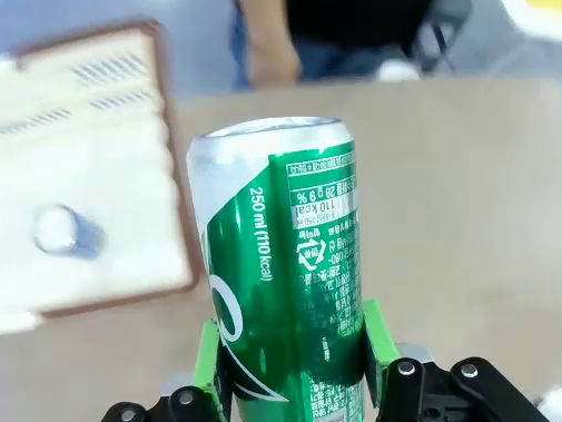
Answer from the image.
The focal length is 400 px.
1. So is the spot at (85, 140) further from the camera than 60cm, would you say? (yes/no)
No
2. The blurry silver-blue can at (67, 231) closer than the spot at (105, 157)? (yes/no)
Yes
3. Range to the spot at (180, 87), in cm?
Estimated at 145.6cm.
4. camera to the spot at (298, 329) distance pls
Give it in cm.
Estimated at 11.2cm.
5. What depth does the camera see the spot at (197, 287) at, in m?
Looks like 0.504m.
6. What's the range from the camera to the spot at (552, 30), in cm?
Around 72.7cm.
